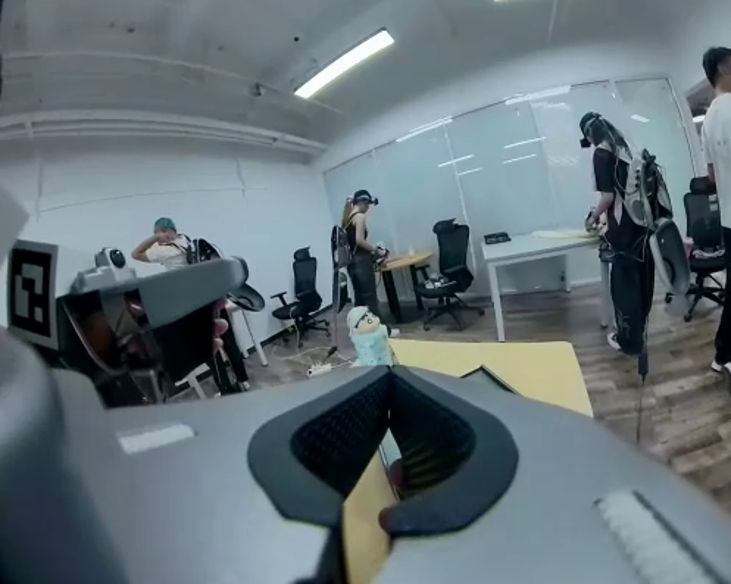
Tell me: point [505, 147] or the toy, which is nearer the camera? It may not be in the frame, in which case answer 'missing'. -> the toy
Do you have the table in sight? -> yes
